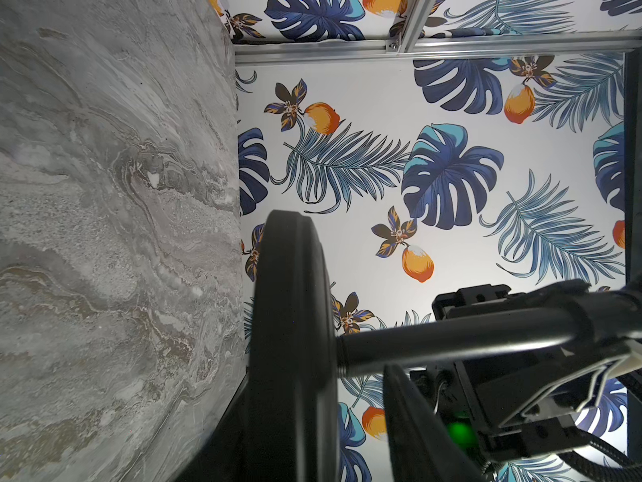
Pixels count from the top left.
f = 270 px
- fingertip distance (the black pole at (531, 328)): 10 cm
